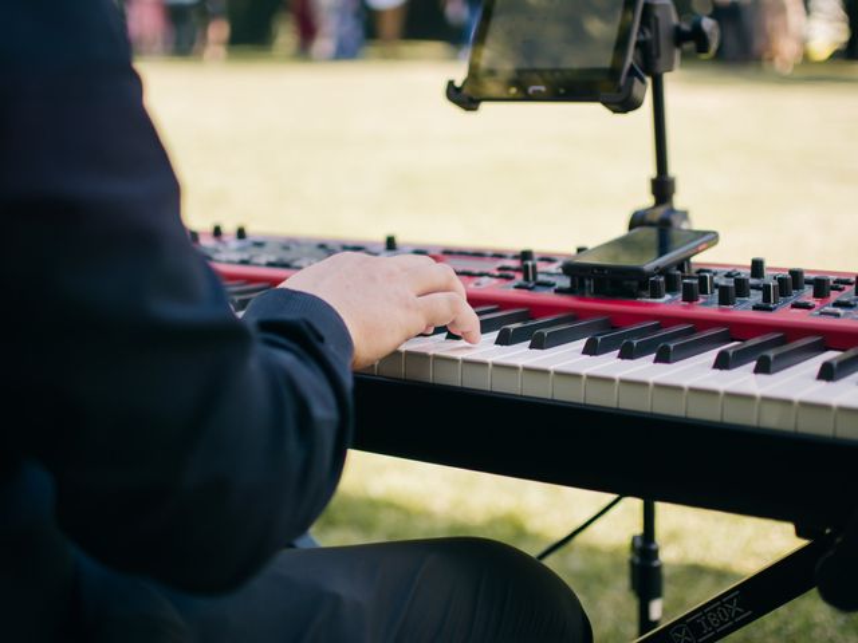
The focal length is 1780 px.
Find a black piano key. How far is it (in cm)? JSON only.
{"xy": [499, 320], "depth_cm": 122.8}
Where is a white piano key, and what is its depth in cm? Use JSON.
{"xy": [652, 374], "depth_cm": 107.1}
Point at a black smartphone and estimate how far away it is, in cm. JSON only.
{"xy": [640, 253], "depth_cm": 128.1}
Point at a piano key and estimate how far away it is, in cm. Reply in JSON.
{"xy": [759, 387], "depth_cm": 103.6}
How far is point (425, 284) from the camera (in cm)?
109.6
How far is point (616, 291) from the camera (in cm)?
125.3
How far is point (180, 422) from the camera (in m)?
0.87
